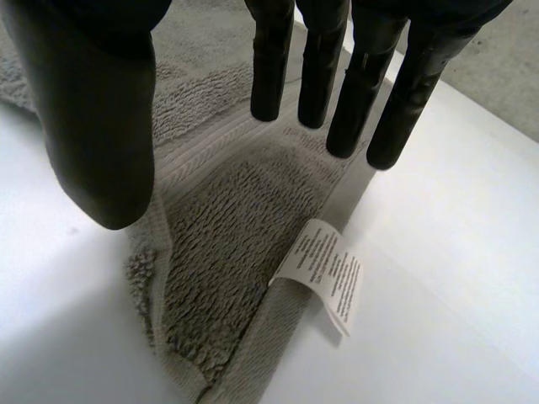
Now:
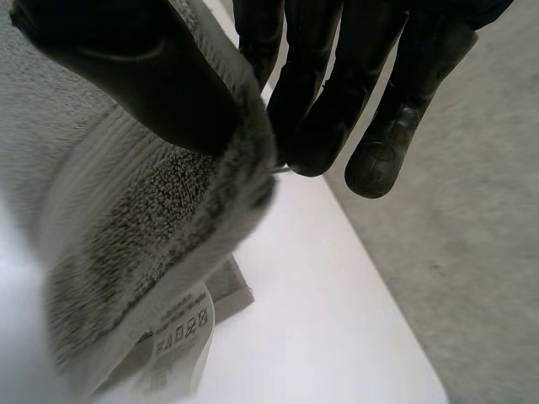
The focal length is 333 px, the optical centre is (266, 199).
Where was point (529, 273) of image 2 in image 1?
out of view
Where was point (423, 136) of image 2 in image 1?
out of view
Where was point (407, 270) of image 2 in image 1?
out of view
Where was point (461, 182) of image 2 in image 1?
out of view
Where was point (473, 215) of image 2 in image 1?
out of view
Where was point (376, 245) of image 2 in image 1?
[512, 107]
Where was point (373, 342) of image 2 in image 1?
out of view
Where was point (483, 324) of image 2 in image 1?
out of view
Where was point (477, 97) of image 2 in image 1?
out of view
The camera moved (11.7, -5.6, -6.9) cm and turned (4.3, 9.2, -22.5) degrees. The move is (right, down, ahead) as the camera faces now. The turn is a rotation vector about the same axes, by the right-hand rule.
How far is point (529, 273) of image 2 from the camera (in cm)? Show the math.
In image 1: out of view, so can't triangulate
Depth by eye ≈ 55.3 cm
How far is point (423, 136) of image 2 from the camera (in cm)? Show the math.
In image 1: out of view, so can't triangulate
Depth by eye ≈ 62.9 cm
